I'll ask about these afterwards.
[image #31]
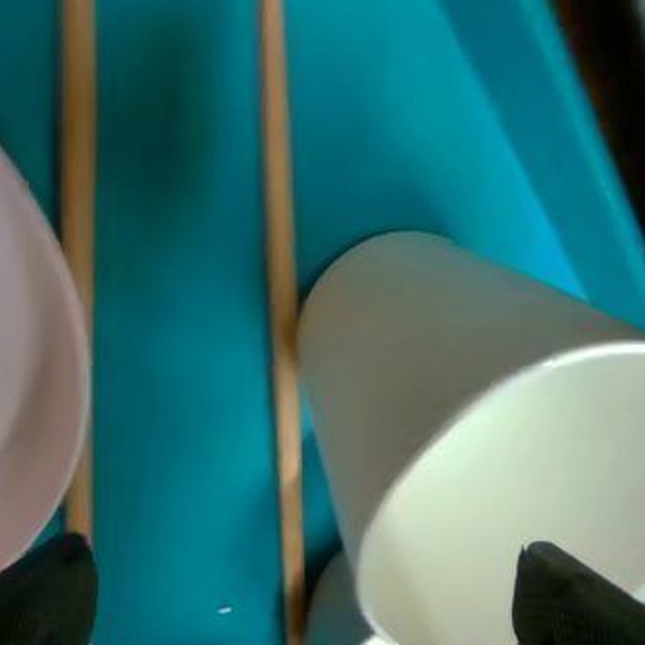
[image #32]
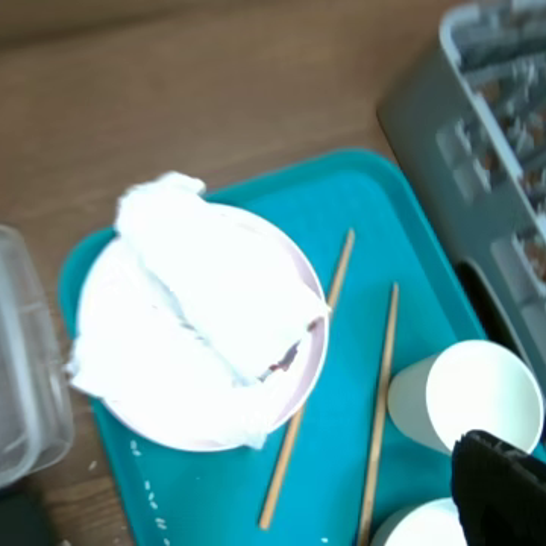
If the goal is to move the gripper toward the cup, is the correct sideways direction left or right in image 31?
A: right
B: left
A
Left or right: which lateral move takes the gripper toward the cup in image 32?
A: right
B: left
A
